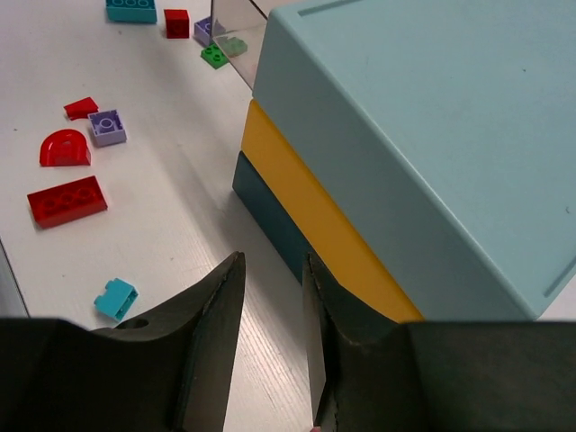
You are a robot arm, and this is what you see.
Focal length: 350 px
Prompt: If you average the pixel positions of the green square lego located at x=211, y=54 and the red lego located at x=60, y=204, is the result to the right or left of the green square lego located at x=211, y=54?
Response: Left.

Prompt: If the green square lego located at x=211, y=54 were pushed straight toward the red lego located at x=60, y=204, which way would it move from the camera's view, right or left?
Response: Left.

